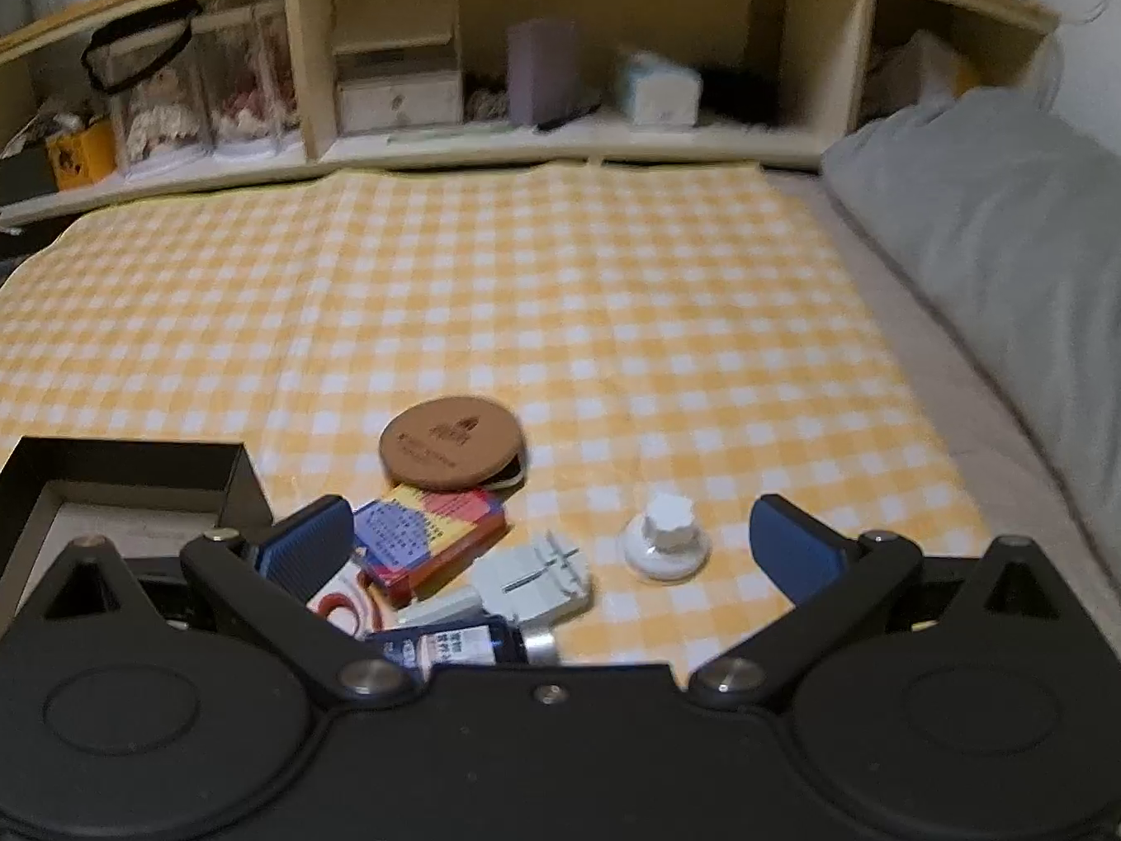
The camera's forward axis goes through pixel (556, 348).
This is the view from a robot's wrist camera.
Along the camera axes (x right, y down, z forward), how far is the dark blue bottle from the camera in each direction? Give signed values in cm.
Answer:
(-4.4, 13.6, 25.6)
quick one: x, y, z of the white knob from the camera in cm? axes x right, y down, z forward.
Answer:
(6.1, 11.2, 33.1)
